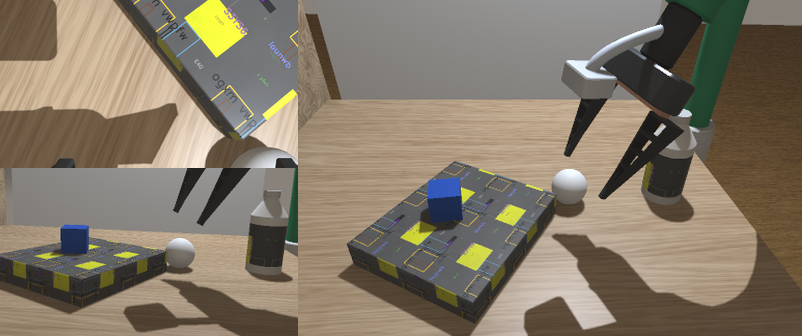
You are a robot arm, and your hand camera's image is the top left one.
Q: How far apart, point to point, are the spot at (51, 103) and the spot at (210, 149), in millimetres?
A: 133 mm
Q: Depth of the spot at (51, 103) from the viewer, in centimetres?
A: 22.9 cm
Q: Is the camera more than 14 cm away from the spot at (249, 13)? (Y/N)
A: Y
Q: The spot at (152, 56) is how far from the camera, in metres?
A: 0.235 m
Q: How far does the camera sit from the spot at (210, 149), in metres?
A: 0.223 m
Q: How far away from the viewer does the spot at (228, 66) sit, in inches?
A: 7.6 in
